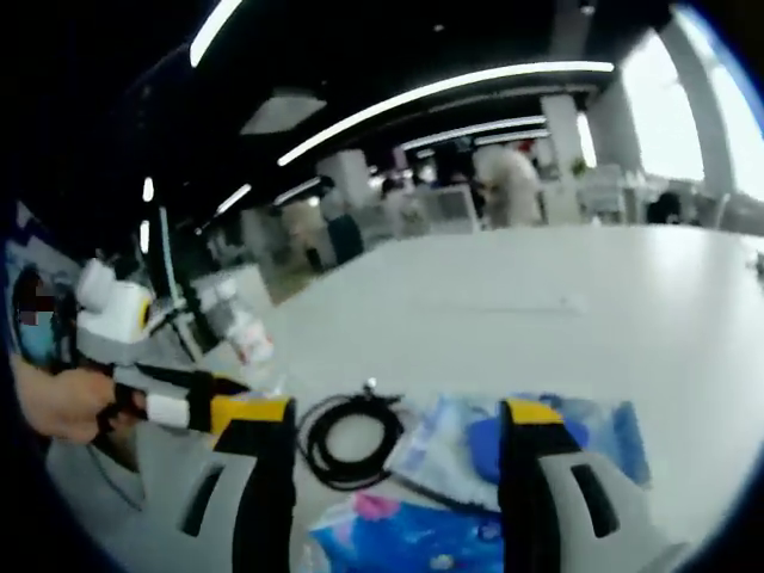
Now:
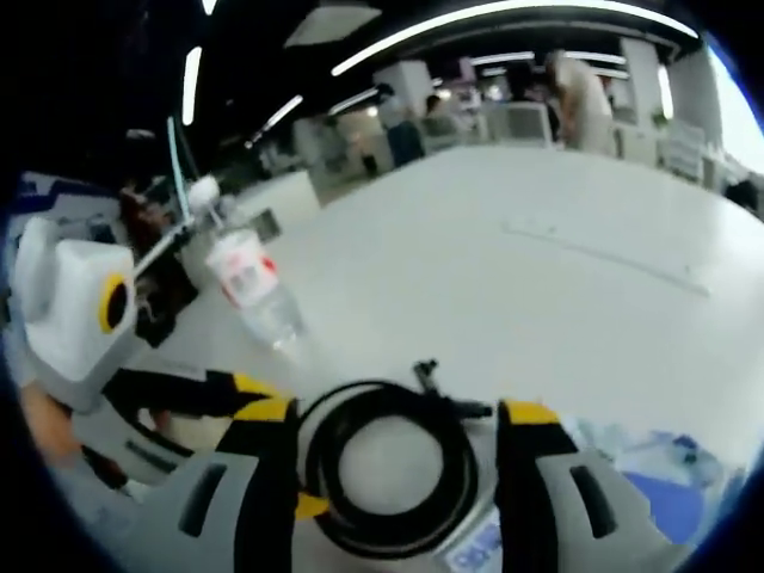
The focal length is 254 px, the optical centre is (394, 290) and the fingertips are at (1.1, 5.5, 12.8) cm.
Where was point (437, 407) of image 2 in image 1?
[378, 405]
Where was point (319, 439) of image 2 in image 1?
[311, 435]
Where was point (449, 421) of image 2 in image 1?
[386, 411]
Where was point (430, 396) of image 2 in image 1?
[373, 400]
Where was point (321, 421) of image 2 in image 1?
[311, 428]
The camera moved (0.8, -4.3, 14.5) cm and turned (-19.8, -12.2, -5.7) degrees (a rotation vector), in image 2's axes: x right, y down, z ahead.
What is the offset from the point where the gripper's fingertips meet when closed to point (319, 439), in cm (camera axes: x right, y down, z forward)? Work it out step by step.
Same point in image 1: (311, 435)
Lens distortion: significant, but it mostly cancels in the depth
Corrected for the turn = (311, 435) rotated by (19.8, 12.2, 5.7) degrees = (366, 326)
Disparity in y = 326 − 439 = -113 px
Pixels from centre = 326 − 290 = 36 px
Depth = (focal length × move down − pixels from centre × move ahead) ÷ disparity = (254 × (-4.3) − 36 × 14.5) ÷ (-113) = (-1092.2 − 522) ÷ (-113) = -1614.2 ÷ (-113) = 14.3 cm
Right of the camera ≈ -5.0 cm
Down from the camera ≈ 10.0 cm
From the fingertips = (right, down, depth) − fingertips = (-5.0, 10.0, 14.3) − (1.1, 5.5, 12.8) = (-6.1, 4.5, 1.5) cm
Between the fingers? no
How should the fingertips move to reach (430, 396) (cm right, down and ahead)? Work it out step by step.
Same point in image 1: (373, 400)
Lens distortion: small
Corrected for the turn = (373, 400) rotated by (19.8, 12.2, 5.7) degrees = (421, 306)
Disparity in y = 306 − 396 = -90 px
Pixels from centre = 306 − 290 = 16 px
Depth = (focal length × move down − pixels from centre × move ahead) ÷ disparity = (254 × (-4.3) − 16 × 14.5) ÷ (-90) = (-1092.2 − 232) ÷ (-90) = -1324.2 ÷ (-90) = 14.7 cm
Right of the camera ≈ 2.2 cm
Down from the camera ≈ 6.6 cm
From the fingertips = (right, down, depth) − fingertips = (2.2, 6.6, 14.7) − (1.1, 5.5, 12.8) = (1.1, 1.1, 1.9) cm
Between the fingers? no
